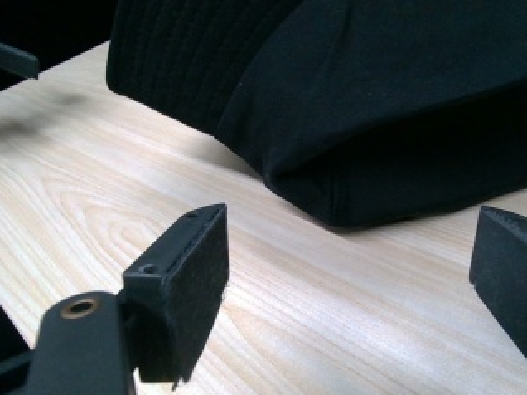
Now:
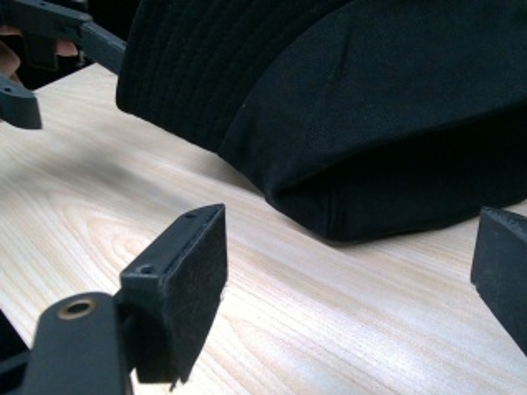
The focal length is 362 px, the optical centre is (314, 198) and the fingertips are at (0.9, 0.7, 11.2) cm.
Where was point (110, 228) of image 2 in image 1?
[106, 215]
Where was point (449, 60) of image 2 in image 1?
[461, 29]
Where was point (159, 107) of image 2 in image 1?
[152, 87]
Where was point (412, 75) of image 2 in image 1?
[420, 46]
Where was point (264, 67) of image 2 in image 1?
[260, 41]
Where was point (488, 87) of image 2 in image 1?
[503, 58]
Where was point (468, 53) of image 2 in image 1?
[481, 21]
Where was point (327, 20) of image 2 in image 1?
out of view
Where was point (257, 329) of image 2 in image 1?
[257, 319]
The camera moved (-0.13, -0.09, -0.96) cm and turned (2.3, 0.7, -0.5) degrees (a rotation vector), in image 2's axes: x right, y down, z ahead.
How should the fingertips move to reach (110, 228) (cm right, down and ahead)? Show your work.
In image 1: (106, 215)
Lens distortion: small, but there's too little parallax to triangulate reliably
Depth ≈ 25.0 cm
Right of the camera = (x − centre x) × depth / focal length = (110 − 314) × 25.0 / 362 = -14.1 cm
Down from the camera = (y − centre y) × depth / focal length = (228 − 198) × 25.0 / 362 = 2.1 cm
From the fingertips = (right, down, depth) − fingertips = (-14.1, 2.1, 25.0) − (0.9, 0.7, 11.2) = (-15.0, 1.4, 13.8) cm
Would closing now pinch that exact spot? no
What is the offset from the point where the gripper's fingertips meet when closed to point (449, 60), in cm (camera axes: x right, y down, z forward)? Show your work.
In image 1: (461, 29)
Lens distortion: small
Without the rotation = (461, 29) rotated by (-2.3, -0.7, 0.5) degrees = (455, 48)
Parallax in y = 48 − 60 = -12 px
Pixels from centre = 48 − 198 = -150 px
Depth = (focal length × move down − pixels from centre × move ahead) / parallax = (362 × (-0.09) − (-150) × (-0.96)) / (-12) = (-32.58 − 144) / (-12) = -176.58 / (-12) = 14.7 cm
Right of the camera = (x − centre x) × depth / focal length = (449 − 314) × 14.7 / 362 = 5.5 cm
Down from the camera = (y − centre y) × depth / focal length = (60 − 198) × 14.7 / 362 = -5.6 cm
From the fingertips = (right, down, depth) − fingertips = (5.5, -5.6, 14.7) − (0.9, 0.7, 11.2) = (4.6, -6.3, 3.5) cm
Would closing now pinch that exact spot? no
